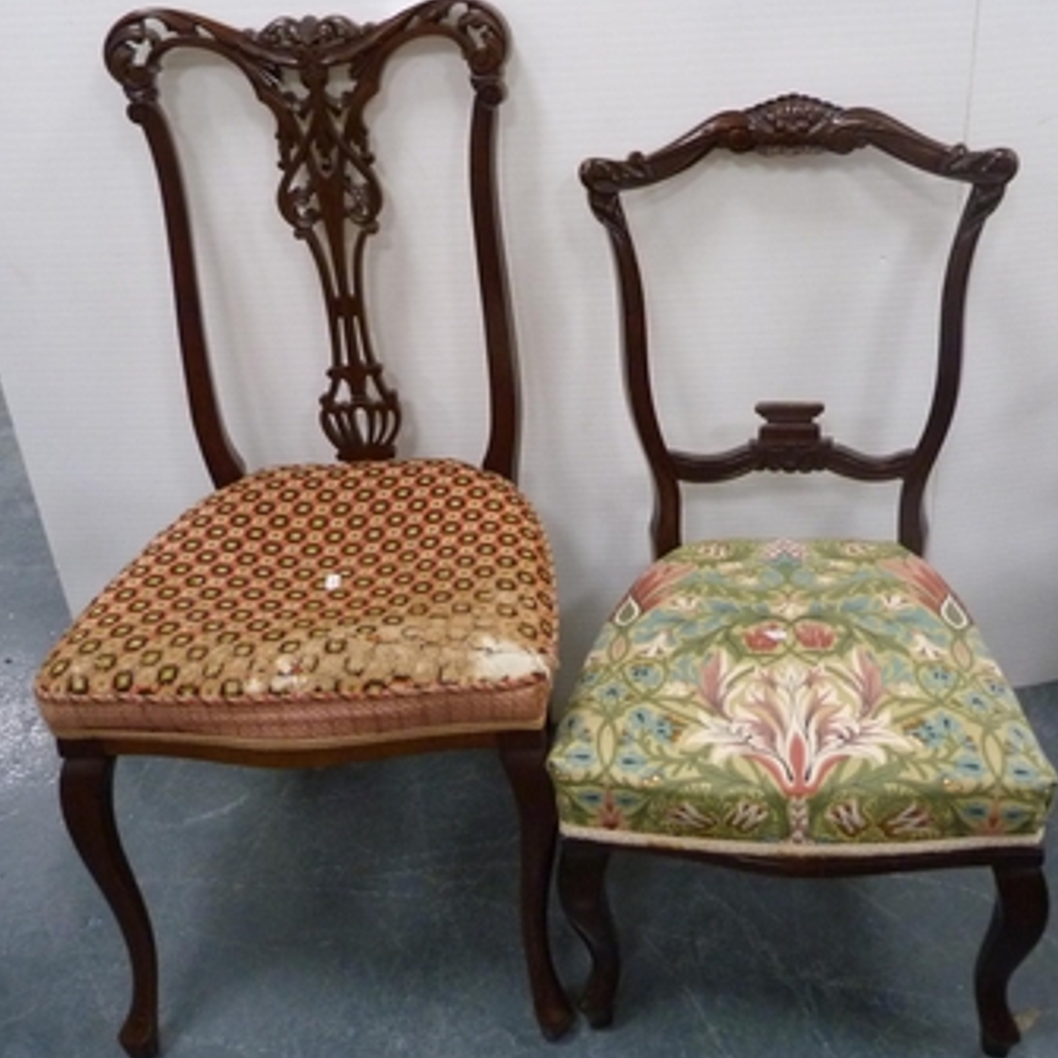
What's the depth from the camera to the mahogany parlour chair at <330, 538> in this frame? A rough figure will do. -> 1.4 meters
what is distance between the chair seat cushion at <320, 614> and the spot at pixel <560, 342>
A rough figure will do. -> 0.4 meters
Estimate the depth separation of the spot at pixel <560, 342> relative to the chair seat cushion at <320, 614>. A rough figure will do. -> 0.3 meters
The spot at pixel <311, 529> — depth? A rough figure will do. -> 1.4 meters
